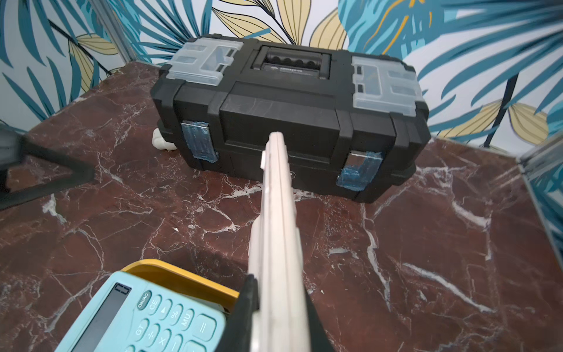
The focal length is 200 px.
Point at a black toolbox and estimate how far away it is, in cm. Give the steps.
Location: (289, 116)
Edges: (153, 99), (430, 136)
Span in pixels = √((430 - 153)² + (136 - 99)²) = 279 px
True span ≈ 38.2 cm
Distance from the camera = focal length · true span / span in pixels = 200 · 38.2 / 279 = 27.4 cm
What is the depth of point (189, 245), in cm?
33.8
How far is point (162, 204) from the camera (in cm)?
37.9
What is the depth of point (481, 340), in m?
0.277
